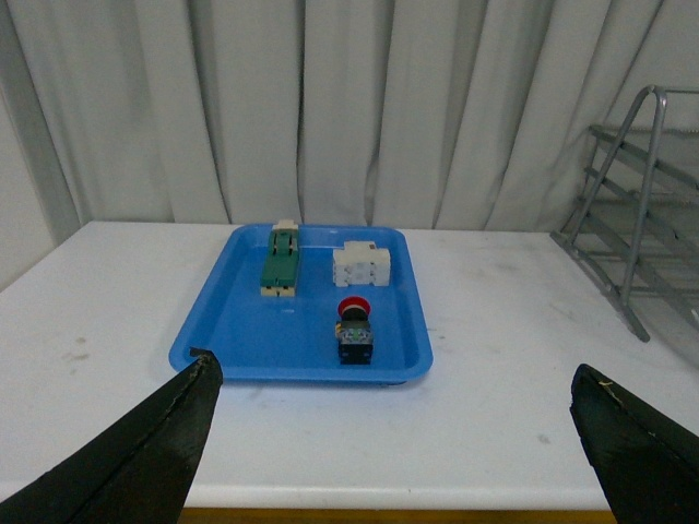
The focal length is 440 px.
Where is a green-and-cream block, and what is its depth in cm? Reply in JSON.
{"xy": [281, 265], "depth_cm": 56.5}
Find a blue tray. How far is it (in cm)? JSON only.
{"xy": [230, 329], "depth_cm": 50.0}
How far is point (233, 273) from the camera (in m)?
0.580
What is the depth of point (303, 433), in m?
0.389
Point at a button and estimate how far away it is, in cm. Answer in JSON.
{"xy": [352, 325], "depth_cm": 46.4}
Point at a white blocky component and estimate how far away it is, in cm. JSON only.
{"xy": [360, 263], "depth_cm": 56.5}
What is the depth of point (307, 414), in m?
0.408
